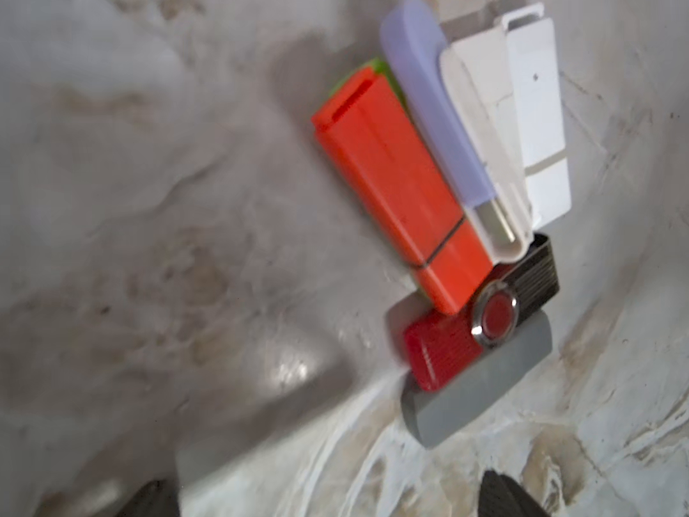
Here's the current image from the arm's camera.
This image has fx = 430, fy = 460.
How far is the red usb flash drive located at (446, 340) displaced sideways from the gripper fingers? Right 1.2 inches
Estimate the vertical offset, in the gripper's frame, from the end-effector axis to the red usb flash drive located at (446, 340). Up 0.7 inches
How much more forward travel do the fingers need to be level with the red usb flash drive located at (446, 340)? 1.0 inches
